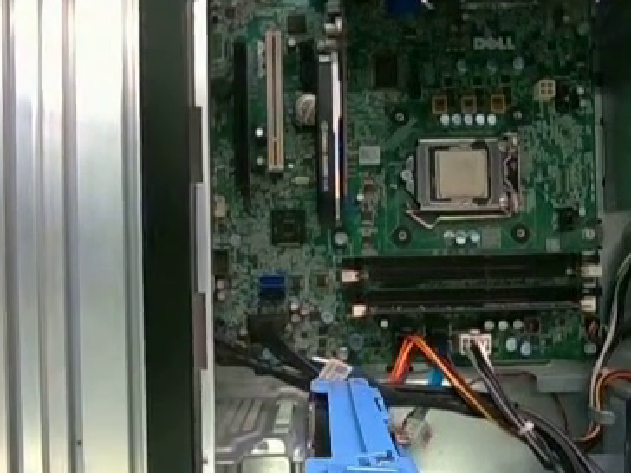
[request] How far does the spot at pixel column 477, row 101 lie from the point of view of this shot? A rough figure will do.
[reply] 17 inches
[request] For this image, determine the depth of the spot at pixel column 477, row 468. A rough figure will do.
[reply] 17 inches
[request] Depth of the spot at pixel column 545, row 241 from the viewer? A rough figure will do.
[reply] 17 inches
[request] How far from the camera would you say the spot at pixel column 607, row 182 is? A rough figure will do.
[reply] 17 inches
